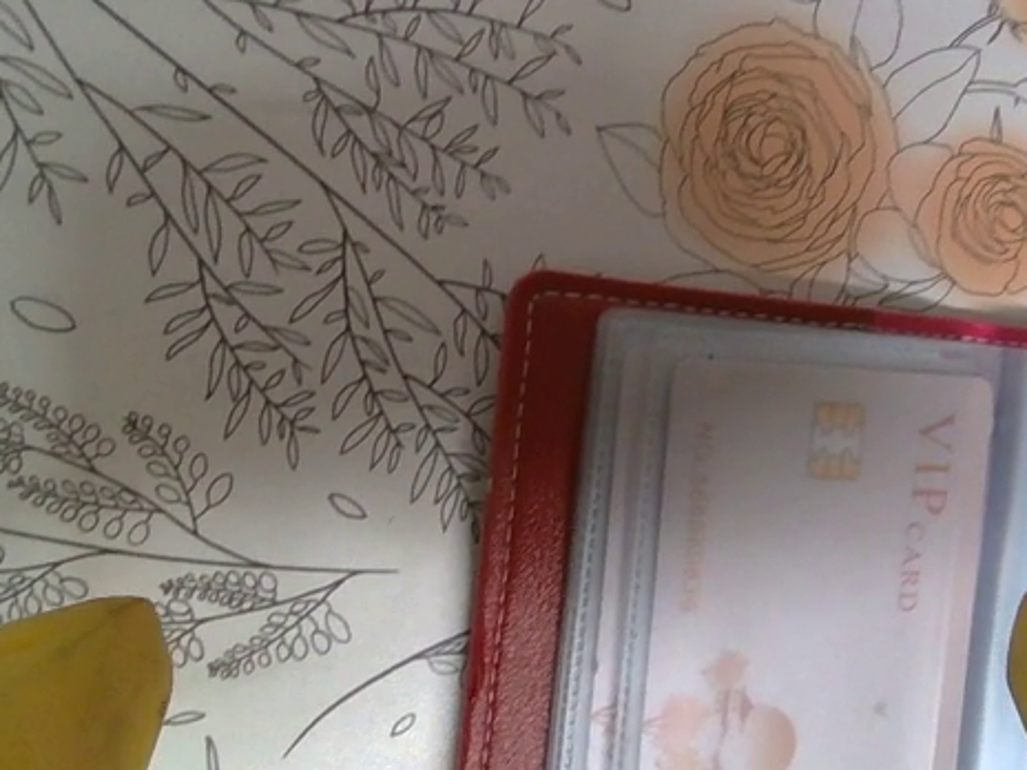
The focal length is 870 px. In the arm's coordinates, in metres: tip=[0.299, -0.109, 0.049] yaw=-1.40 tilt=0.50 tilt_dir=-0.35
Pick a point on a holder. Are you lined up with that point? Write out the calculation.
Holder: pixel (521, 536)
Going straight down, the gripper lands at: (528, 543)
Gap right in the picture ~ -0.001 m
Gap up in the picture ~ 0.000 m
Picture right, in the arm's axes = (cos(yaw), sin(yaw)) = (cos(-1.40), sin(-1.40)) = (0.170, -0.985)
Picture up, in the arm's axes = (-sin(yaw), cos(yaw)) = (0.985, 0.170)
Move = gap right * picture right + gap up * picture up = -0.001 * (0.170, -0.985) + 0.000 * (0.985, 0.170) = (0.000, 0.001) m
Target = tip + move = (0.299, -0.109) + (0.000, 0.001) = (0.299, -0.108) m
Length of the move = sqrt(0.000**2 + 0.001**2) = 0.001 m
Lined up (within 0.02 m)? 0.001 < 0.02, so yes
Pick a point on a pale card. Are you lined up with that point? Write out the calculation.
Pale card: pixel (813, 602)
Going straight down, the gripper lands at: (528, 543)
Gap right in the picture ~ 0.047 m
Gap up in the picture ~ -0.014 m
Picture right, in the arm's axes = (cos(yaw), sin(yaw)) = (cos(-1.40), sin(-1.40)) = (0.170, -0.985)
Picture up, in the arm's axes = (-sin(yaw), cos(yaw)) = (0.985, 0.170)
Move = gap right * picture right + gap up * picture up = 0.047 * (0.170, -0.985) + (-0.014) * (0.985, 0.170) = (-0.006, -0.049) m
Target = tip + move = (0.299, -0.109) + (-0.006, -0.049) = (0.293, -0.158) m
Length of the move = sqrt((-0.006)**2 + (-0.049)**2) = 0.049 m
Lined up (within 0.02 m)? 0.049 >= 0.02, so no
